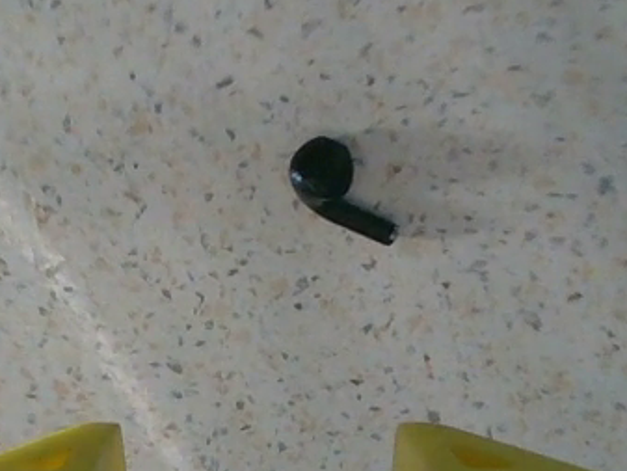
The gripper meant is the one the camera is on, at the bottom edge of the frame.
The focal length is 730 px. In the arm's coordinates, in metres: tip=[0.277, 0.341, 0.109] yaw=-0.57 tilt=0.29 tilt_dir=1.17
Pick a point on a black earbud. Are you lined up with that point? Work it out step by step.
Black earbud: pixel (320, 168)
Where the gripper would land: (273, 255)
Error right in the picture ≈ 0.011 m
Error up in the picture ≈ 0.024 m
Picture right, in the arm's axes = (cos(yaw), sin(yaw)) = (cos(-0.57), sin(-0.57)) = (0.842, -0.540)
Picture up, in the arm's axes = (-sin(yaw), cos(yaw)) = (0.540, 0.842)
Move = error right × picture right + error up × picture up = 0.011 × (0.842, -0.540) + 0.024 × (0.540, 0.842) = (0.022, 0.014) m
New position = tip + move = (0.277, 0.341) + (0.022, 0.014) = (0.299, 0.355) m
Length of the move = √(0.022² + 0.014²) = 0.026 m
Lined up (within 0.02 m)? 0.026 ≥ 0.02, so no
